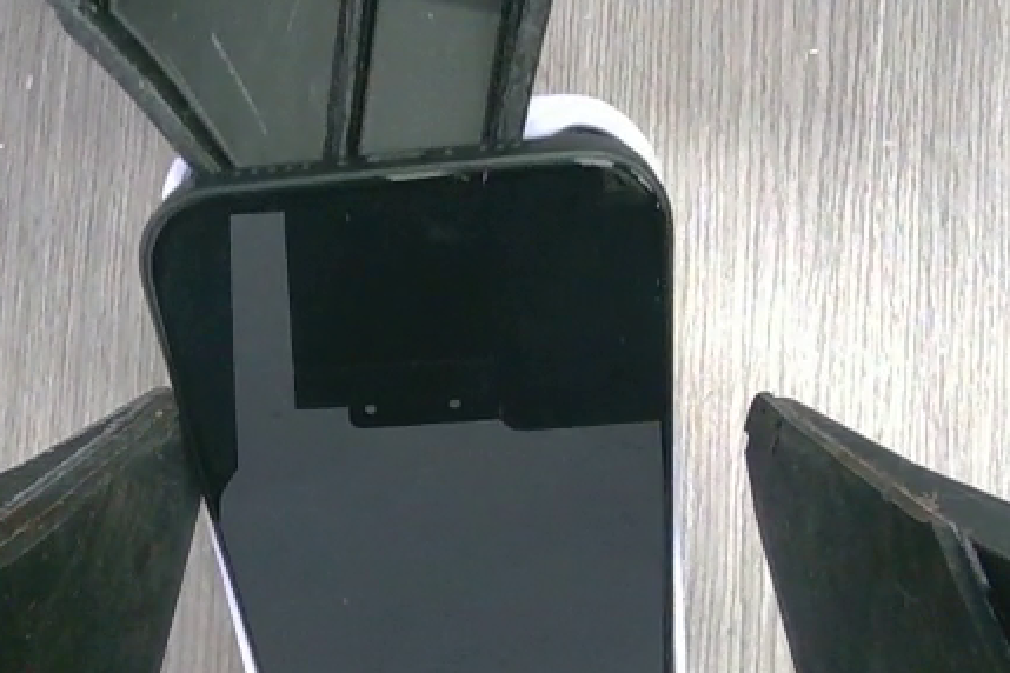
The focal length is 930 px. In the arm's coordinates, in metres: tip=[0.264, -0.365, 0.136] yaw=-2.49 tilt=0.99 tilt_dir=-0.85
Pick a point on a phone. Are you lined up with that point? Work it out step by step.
Phone: pixel (420, 365)
Going straight down, the gripper lands at: (478, 414)
Offset right in the image ≈ -0.005 m
Offset up in the image ≈ 0.007 m
Image right, in the arm's axes = (cos(yaw), sin(yaw)) = (cos(-2.49), sin(-2.49)) = (-0.795, -0.606)
Image up, in the arm's axes = (-sin(yaw), cos(yaw)) = (0.606, -0.795)
Move = offset right × image right + offset up × image up = -0.005 × (-0.795, -0.606) + 0.007 × (0.606, -0.795) = (0.008, -0.003) m
Target = tip + move = (0.264, -0.365) + (0.008, -0.003) = (0.272, -0.368) m
Length of the move = √(0.008² + (-0.003)²) = 0.009 m
Lined up (within 0.02 m)? 0.009 < 0.02, so yes
